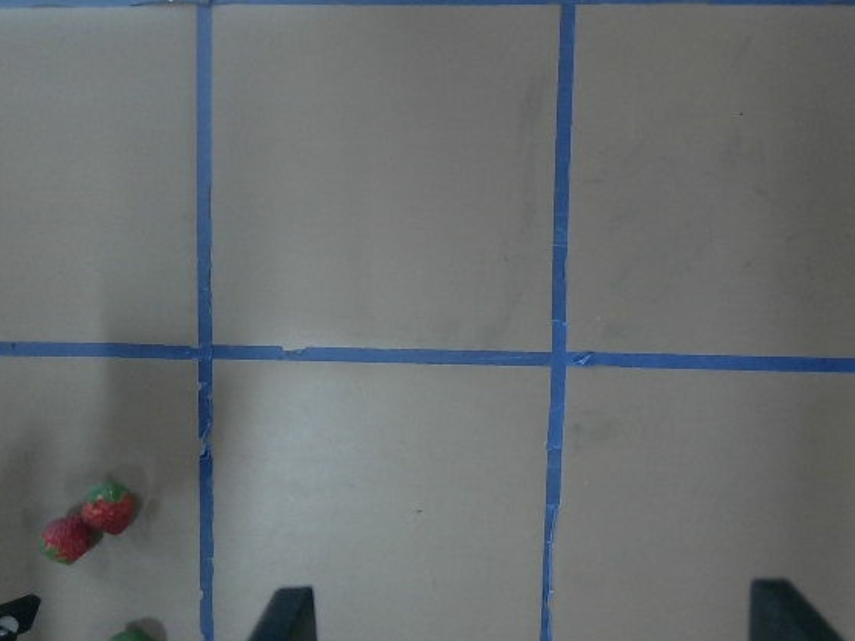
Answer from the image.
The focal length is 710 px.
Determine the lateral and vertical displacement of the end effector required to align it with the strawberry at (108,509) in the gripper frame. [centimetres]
Move the gripper 26.0 cm left and 8.6 cm down.

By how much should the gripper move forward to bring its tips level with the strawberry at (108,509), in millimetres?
306 mm from the fingertips.

